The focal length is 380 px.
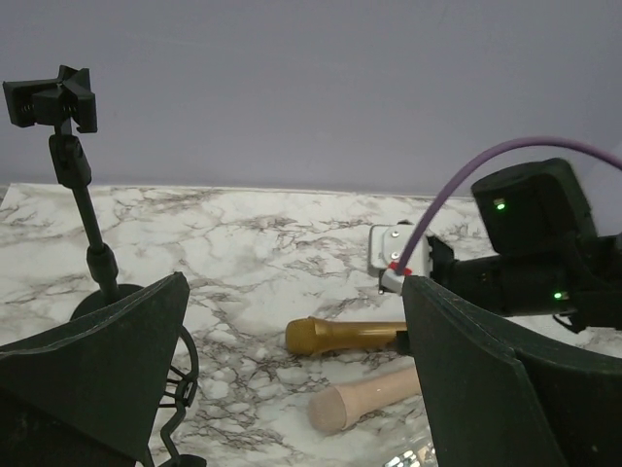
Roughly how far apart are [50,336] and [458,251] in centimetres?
70.1

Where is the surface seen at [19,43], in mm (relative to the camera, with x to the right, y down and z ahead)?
(-349, -232, 449)

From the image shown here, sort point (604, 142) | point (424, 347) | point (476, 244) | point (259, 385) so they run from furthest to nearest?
1. point (604, 142)
2. point (476, 244)
3. point (259, 385)
4. point (424, 347)

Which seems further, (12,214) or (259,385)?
(12,214)

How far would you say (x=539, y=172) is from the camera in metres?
0.256

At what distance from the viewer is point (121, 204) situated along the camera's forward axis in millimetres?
592

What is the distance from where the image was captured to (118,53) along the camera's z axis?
479 millimetres

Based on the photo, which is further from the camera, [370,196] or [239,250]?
[370,196]

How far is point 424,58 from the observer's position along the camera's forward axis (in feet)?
1.874

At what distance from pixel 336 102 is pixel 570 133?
505 millimetres

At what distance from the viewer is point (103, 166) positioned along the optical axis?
59.7cm

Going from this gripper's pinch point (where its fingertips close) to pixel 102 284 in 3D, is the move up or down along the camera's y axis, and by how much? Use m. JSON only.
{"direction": "down", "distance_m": 0.029}

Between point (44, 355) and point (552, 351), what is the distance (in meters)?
0.097

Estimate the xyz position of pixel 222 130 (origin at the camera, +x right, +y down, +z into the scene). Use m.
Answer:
(-0.144, -0.168, 0.596)

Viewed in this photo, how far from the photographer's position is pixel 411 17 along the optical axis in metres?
0.519

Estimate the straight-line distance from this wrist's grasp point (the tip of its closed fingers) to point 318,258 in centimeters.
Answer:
46.6

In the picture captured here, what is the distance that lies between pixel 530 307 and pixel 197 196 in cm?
52.1

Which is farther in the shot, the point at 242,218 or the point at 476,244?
the point at 476,244

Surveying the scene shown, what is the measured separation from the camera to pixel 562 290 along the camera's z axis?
0.887ft

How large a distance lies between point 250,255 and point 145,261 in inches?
5.87

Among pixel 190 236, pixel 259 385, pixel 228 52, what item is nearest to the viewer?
pixel 259 385

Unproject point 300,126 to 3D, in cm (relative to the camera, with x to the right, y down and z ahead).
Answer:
(-2.1, -18.1, 61.9)

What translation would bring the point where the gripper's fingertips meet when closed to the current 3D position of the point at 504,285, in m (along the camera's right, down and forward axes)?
(0.157, 0.018, 0.149)

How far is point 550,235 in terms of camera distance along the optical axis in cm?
26.4

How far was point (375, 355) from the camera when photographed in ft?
1.714

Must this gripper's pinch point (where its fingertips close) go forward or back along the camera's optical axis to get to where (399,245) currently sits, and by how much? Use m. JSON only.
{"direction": "forward", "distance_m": 0.154}

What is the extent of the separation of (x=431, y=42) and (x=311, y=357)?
0.479m
